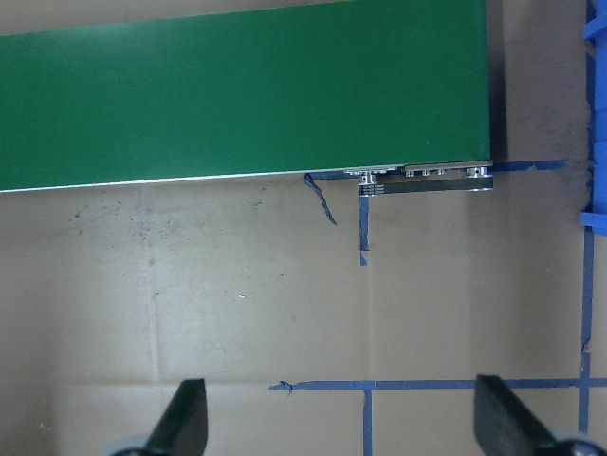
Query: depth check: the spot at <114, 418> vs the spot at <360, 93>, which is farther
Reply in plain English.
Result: Of the spot at <114, 418> and the spot at <360, 93>, the camera is farther from the spot at <114, 418>.
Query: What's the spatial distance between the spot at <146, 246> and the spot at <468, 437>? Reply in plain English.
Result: Going straight from the spot at <146, 246> to the spot at <468, 437> covers 427 millimeters.
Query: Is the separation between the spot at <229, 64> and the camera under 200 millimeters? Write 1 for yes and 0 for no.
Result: 0
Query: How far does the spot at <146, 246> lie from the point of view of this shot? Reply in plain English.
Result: The spot at <146, 246> sits 509 millimeters from the camera.
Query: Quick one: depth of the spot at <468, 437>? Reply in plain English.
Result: The distance from the camera to the spot at <468, 437> comes out to 501 millimeters.
